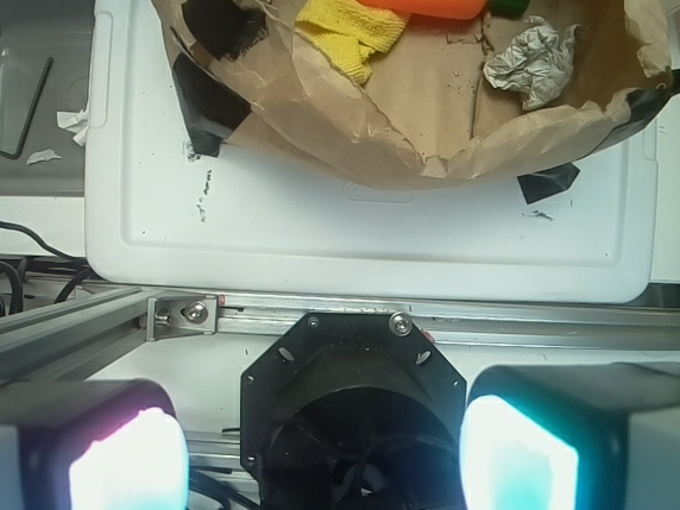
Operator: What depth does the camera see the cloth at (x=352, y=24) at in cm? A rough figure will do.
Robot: 25 centimetres
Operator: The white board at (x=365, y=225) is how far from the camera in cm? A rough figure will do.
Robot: 28 centimetres
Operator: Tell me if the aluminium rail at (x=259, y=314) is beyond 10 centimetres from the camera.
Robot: Yes
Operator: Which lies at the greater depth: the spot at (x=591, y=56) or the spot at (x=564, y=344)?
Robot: The spot at (x=564, y=344)
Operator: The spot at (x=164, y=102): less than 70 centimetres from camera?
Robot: Yes
